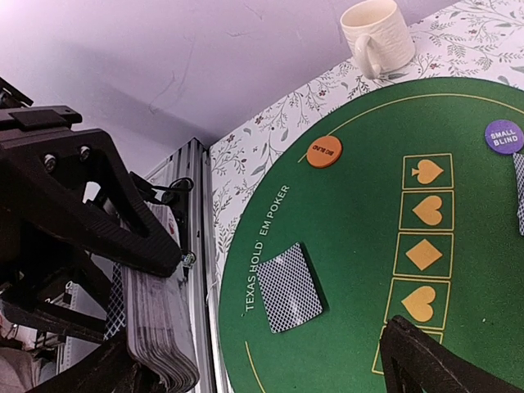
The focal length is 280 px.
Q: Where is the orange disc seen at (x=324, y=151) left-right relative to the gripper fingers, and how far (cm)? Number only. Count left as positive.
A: -7.9
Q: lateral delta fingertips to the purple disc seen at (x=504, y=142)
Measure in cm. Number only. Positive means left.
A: -25.0
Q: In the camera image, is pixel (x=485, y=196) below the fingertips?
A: no
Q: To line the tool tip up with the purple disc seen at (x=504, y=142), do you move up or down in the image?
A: up
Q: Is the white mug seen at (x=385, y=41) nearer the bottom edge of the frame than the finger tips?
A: no
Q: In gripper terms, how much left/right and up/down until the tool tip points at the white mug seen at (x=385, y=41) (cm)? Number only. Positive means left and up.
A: (-16.7, +14.2)
